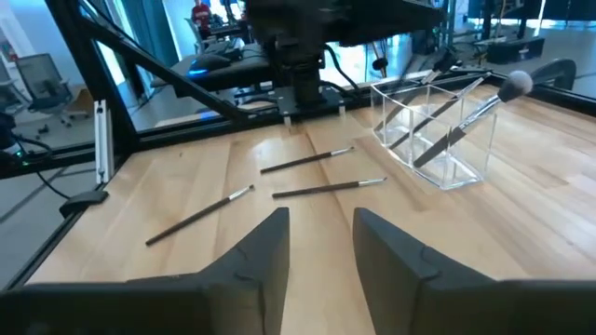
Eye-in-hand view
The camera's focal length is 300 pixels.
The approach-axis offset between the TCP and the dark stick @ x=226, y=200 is 23.7 centimeters.
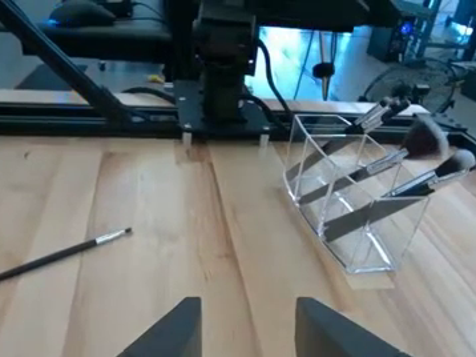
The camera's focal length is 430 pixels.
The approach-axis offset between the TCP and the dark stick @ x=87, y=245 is 26.0 centimeters.
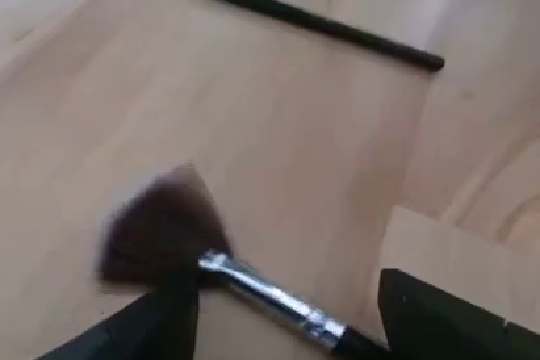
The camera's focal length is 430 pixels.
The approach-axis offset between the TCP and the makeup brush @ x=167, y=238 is 1.6 centimeters.
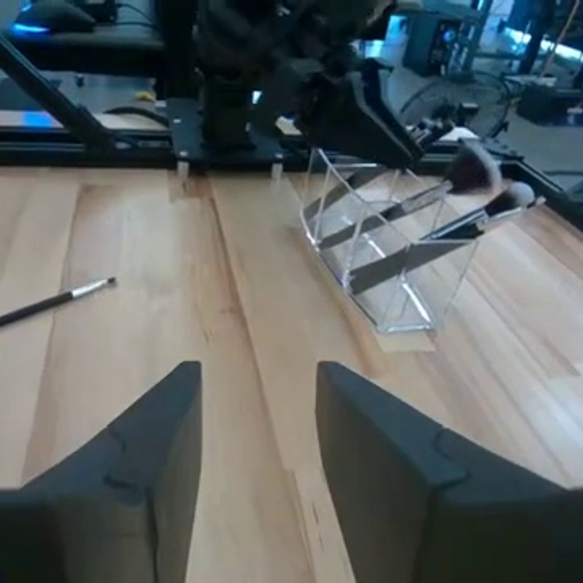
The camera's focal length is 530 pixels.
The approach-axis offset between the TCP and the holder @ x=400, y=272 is 25.9 centimeters.
